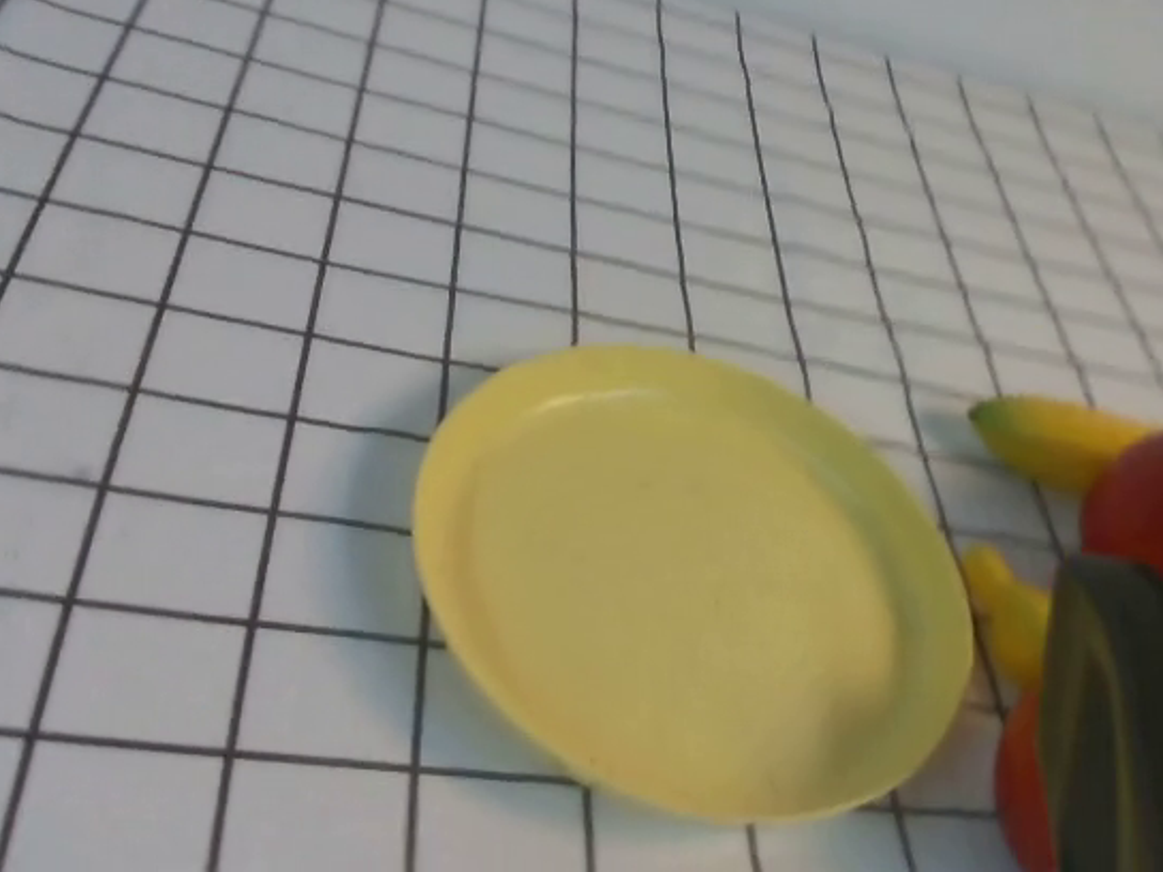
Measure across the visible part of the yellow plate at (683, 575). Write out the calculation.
Physical size ~ 18.4 cm
Edge pixels: (469, 395), (912, 775)
Apparent size = sqrt((912 - 469)**2 + (775 - 395)**2) = 584 px
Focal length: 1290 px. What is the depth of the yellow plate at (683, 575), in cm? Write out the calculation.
Distance = focal length * physical size / apparent size = 1290 * 18.4 / 584 = 40.6 cm
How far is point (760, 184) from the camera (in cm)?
60.1
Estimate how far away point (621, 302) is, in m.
0.509
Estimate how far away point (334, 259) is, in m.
0.472
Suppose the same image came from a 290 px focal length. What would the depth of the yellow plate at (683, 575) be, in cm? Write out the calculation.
Distance = focal length * physical size / apparent size = 290 * 18.4 / 584 = 9.1 cm
